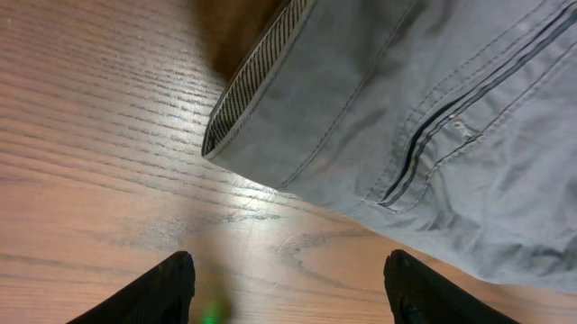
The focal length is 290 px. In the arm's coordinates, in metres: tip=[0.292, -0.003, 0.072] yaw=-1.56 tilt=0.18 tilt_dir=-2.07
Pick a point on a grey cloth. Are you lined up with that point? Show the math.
Grey cloth: pixel (399, 118)
Going straight down, the gripper lands at: (269, 161)
Gap right in the image: about 0.074 m
Gap up in the image: about 0.016 m
Image right, in the arm's axes = (cos(yaw), sin(yaw)) = (cos(-1.56), sin(-1.56)) = (0.011, -1.000)
Image up, in the arm's axes = (-sin(yaw), cos(yaw)) = (1.000, 0.011)
Move = gap right * image right + gap up * image up = 0.074 * (0.011, -1.000) + 0.016 * (1.000, 0.011) = (0.017, -0.074) m
Goal = tip + move = (0.292, -0.003) + (0.017, -0.074) = (0.309, -0.077) m
Length of the move = sqrt(0.017^2 + (-0.074)^2) = 0.076 m
Lined up (within 0.02 m)? 0.076 >= 0.02, so no
